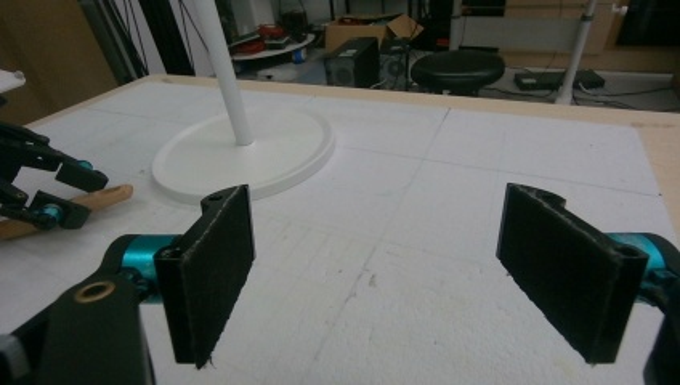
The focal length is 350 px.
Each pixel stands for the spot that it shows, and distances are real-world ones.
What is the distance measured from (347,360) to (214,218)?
5.99 inches

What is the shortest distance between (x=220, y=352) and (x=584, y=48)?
8.604 feet

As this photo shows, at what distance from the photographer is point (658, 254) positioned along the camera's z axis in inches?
2.72

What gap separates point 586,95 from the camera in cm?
188.0

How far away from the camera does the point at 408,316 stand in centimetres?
21.6

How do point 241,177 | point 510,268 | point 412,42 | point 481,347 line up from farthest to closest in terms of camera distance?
point 412,42, point 241,177, point 481,347, point 510,268

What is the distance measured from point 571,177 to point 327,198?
0.22 m

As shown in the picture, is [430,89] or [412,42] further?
[412,42]

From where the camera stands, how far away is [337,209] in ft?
1.01

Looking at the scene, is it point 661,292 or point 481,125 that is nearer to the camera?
point 661,292

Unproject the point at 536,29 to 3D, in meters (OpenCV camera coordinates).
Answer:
(0.942, -0.779, 1.659)

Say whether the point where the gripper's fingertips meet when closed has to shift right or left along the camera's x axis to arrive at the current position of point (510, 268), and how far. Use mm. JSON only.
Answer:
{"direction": "right", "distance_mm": 39}

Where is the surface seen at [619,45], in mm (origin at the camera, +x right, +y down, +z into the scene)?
(1638, -857, 2027)

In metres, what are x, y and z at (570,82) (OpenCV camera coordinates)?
(1.097, -0.522, 1.649)

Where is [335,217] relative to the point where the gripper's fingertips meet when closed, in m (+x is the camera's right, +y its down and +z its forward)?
(-0.012, 0.015, 0.187)

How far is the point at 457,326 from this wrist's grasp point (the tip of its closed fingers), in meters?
0.14

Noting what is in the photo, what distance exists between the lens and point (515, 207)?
94 millimetres

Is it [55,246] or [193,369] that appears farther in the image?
[55,246]

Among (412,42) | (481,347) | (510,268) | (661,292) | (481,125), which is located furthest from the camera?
(412,42)

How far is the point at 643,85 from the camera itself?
6.243 feet

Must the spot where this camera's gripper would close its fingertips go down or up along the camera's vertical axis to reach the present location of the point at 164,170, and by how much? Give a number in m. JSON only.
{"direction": "up", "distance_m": 0.029}

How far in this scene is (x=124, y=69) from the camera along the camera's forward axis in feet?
6.23

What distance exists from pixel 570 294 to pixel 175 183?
13.70 inches

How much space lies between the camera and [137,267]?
72 millimetres

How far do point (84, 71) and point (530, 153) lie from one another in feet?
6.43

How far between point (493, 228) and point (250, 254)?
22.3 cm

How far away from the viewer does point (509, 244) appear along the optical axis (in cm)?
9.7
